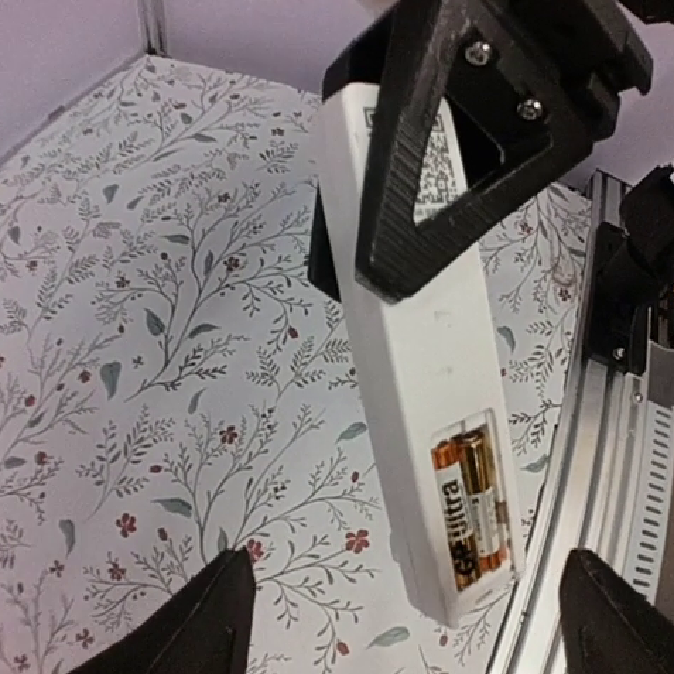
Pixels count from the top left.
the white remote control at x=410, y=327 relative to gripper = Right: 0.1 centimeters, up: 4.0 centimeters and forward: 4.1 centimeters
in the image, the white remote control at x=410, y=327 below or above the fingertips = Above
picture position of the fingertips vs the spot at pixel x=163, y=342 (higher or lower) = Lower
